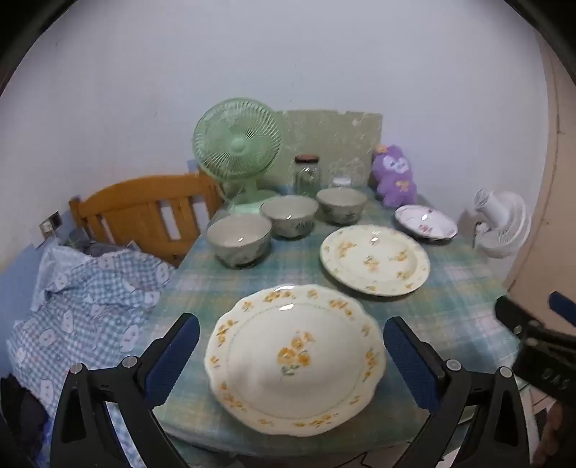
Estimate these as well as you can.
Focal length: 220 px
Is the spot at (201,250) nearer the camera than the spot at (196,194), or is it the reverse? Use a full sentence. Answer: Looking at the spot at (201,250) and the spot at (196,194), what sits nearer the lens is the spot at (201,250).
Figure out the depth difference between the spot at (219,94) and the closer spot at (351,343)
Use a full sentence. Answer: The distance from the camera to the spot at (219,94) minus the distance to the spot at (351,343) comes out to 30.5 cm.
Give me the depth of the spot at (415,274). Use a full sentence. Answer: Measured from the camera, the spot at (415,274) is 33.2 cm away.
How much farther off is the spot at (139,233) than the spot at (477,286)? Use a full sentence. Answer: The front-to-back separation from the spot at (477,286) back to the spot at (139,233) is 52.7 cm.
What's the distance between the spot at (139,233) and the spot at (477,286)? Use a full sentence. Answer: Between the spot at (139,233) and the spot at (477,286), the distance is 120.7 cm.
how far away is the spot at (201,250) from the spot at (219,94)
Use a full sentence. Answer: Taking depth into account, the spot at (219,94) and the spot at (201,250) are 51.8 cm apart.
